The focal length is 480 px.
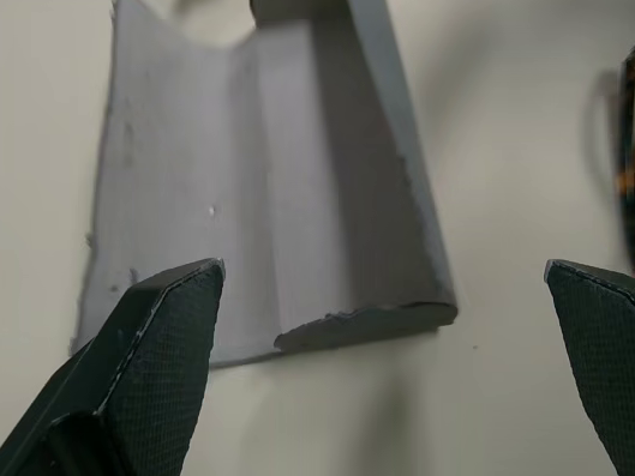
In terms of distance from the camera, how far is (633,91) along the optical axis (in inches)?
6.50

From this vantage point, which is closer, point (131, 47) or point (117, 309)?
point (117, 309)

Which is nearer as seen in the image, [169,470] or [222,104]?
[169,470]

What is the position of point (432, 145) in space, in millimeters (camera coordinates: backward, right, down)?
(-174, 43, -34)

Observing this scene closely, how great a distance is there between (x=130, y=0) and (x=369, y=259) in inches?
5.42

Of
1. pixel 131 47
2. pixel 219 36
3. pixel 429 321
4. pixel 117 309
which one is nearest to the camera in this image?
pixel 117 309

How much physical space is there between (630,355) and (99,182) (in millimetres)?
146

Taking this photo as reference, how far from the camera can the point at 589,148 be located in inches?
6.35

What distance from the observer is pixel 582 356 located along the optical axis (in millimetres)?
85

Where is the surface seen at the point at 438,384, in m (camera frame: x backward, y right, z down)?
(-0.140, 0.036, 0.044)

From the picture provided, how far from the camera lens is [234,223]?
17.9cm

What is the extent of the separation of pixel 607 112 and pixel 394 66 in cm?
8.0

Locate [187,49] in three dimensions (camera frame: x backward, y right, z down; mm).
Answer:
(-220, -60, -87)

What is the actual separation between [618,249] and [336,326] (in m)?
0.094

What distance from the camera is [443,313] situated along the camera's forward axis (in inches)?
5.16

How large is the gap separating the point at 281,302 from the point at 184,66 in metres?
0.121

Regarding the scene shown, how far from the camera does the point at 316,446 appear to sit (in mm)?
141

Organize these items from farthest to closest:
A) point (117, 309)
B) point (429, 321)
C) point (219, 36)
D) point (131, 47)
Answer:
1. point (219, 36)
2. point (131, 47)
3. point (429, 321)
4. point (117, 309)

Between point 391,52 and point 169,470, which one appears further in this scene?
point 391,52

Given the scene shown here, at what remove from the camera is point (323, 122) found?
188 millimetres

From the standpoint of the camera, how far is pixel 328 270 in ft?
0.526

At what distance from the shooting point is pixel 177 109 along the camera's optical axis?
19.7 cm
